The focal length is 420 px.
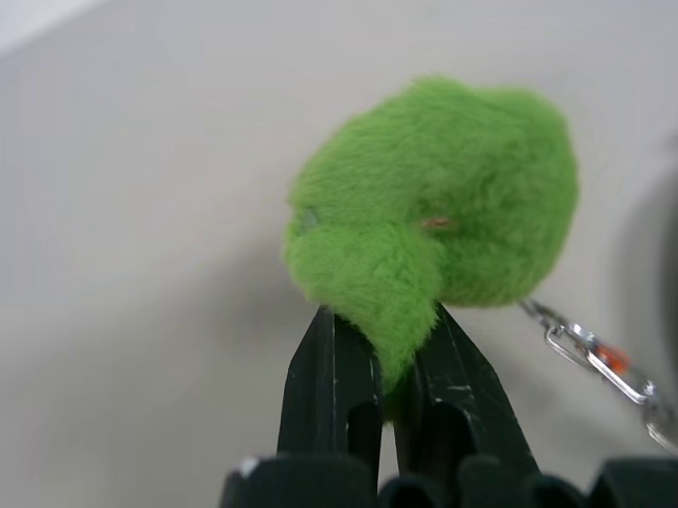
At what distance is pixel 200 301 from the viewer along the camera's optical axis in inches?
5.53

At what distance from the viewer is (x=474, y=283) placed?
7.7 centimetres

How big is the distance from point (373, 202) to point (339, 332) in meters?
0.02

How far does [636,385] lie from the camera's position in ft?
0.34

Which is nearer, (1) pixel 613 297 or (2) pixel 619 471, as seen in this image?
(2) pixel 619 471

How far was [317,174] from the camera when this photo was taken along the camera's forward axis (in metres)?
0.07

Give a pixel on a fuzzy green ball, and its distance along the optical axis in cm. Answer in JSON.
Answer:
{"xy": [445, 211], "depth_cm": 7.2}

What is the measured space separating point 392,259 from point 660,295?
0.295 ft

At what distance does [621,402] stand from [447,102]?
87 mm

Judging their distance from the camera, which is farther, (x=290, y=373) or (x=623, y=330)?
(x=623, y=330)

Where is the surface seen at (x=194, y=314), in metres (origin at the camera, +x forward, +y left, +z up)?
(0.138, 0.048, -0.019)

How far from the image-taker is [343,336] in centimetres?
6.9

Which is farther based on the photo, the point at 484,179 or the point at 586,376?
the point at 586,376

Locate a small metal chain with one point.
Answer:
(578, 344)

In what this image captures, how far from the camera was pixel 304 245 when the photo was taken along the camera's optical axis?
7.3cm

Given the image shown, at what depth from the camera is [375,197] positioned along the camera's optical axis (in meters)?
0.07

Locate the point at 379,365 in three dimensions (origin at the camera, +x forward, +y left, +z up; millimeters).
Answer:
(66, -7, -17)

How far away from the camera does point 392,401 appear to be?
0.07 meters
